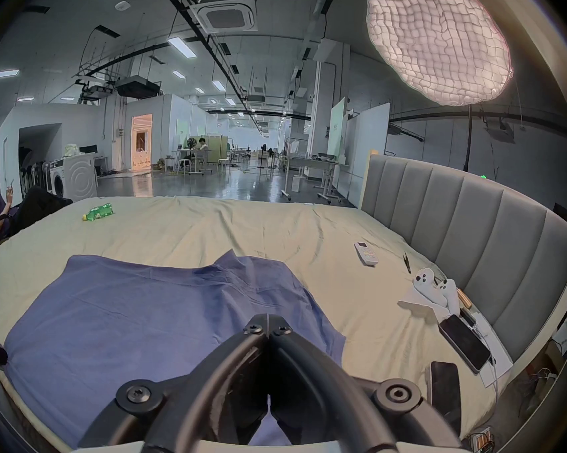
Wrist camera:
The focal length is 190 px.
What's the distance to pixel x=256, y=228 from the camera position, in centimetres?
Maybe 66.8 cm.

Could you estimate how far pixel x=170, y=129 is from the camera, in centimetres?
Estimated at 534.6 cm.

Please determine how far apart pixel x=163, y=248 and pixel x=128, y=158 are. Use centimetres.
Estimated: 772.6 cm.

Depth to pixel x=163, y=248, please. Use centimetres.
It's 45.9 cm away.

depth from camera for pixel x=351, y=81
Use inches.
The depth is 213.9 in.

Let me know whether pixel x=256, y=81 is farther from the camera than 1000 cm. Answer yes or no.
No.

